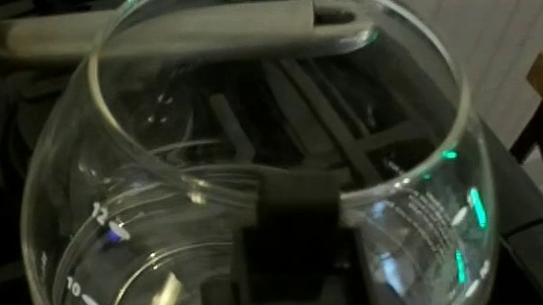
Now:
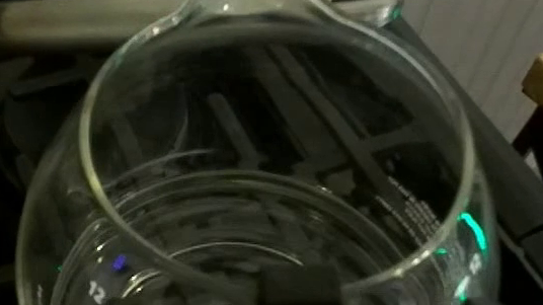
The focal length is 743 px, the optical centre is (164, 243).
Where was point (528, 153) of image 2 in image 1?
[531, 150]
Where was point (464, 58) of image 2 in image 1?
[480, 45]
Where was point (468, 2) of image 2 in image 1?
out of view
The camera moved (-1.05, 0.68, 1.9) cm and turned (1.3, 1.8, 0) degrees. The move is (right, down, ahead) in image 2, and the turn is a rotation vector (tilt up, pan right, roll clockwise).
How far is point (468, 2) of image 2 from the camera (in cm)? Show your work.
Match in image 1: out of view, so can't triangulate
Depth: about 94.4 cm
